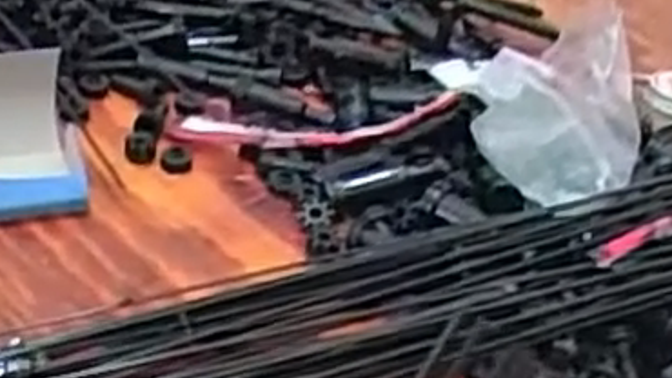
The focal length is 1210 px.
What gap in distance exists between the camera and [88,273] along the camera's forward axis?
62.8cm

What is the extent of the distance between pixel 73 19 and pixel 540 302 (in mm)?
382

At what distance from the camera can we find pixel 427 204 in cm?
67.2

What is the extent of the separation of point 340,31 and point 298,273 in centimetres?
29.8

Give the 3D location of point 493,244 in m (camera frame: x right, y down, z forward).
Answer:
(0.078, 0.028, 0.630)

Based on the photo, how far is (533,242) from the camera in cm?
62.8

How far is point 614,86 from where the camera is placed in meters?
0.689

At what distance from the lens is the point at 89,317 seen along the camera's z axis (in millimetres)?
579

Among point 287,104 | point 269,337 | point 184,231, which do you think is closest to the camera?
point 269,337

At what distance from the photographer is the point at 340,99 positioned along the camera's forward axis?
0.771 metres

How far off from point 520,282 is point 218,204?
0.594 ft

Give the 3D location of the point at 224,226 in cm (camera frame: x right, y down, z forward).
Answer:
(-6.2, 2.1, 67.6)

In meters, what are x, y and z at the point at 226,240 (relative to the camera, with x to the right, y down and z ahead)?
(-0.060, 0.028, 0.664)

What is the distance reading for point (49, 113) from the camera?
2.287 feet

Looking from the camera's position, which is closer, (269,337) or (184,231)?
(269,337)

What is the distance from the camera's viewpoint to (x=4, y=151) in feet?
2.287

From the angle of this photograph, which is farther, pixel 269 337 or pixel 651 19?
pixel 651 19

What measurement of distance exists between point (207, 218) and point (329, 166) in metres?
0.081

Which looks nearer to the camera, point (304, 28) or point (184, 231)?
point (184, 231)

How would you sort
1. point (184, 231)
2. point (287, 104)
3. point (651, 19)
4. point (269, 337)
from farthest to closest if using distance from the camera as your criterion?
point (651, 19), point (287, 104), point (184, 231), point (269, 337)

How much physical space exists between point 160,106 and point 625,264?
0.983 ft

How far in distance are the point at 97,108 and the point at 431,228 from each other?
0.775 feet

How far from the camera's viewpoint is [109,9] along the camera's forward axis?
82.0 cm
